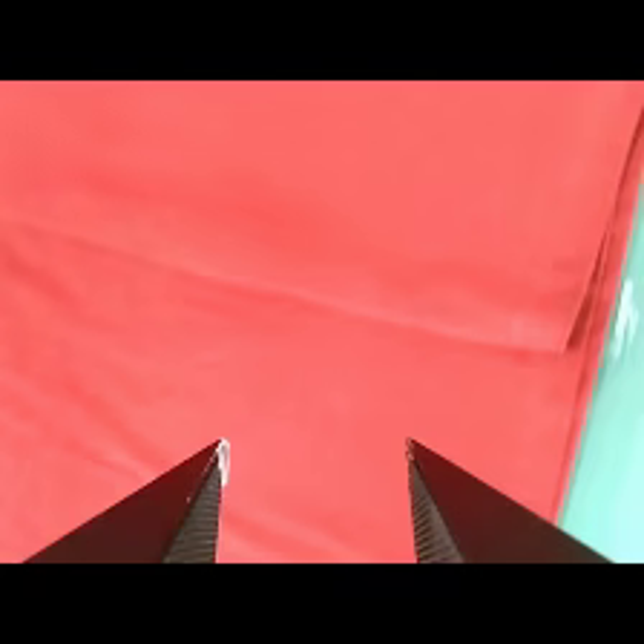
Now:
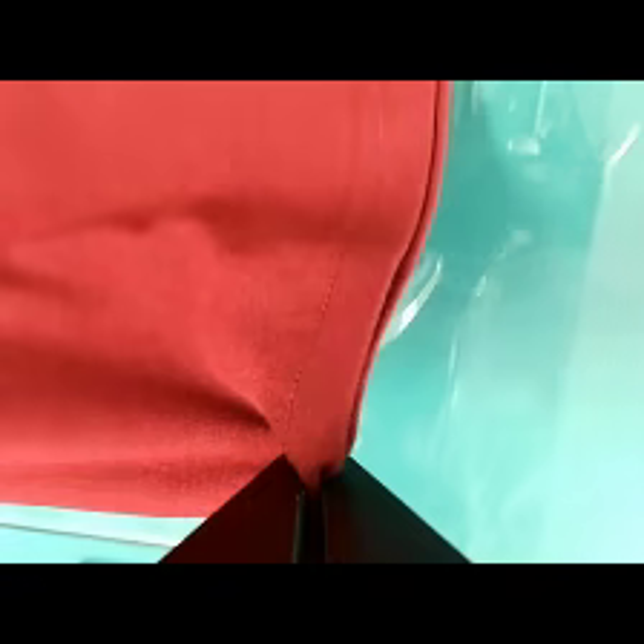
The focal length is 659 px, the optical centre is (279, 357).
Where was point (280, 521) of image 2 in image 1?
on the gripper
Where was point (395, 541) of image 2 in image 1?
on the gripper
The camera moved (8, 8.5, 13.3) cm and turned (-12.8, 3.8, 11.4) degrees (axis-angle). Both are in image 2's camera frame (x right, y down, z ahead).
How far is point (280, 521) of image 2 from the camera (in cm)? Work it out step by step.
Same point in image 1: it moves with the camera, so can't triangulate
Depth ≈ 11.9 cm
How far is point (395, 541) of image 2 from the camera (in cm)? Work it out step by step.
Same point in image 1: it moves with the camera, so can't triangulate
Depth ≈ 11.0 cm
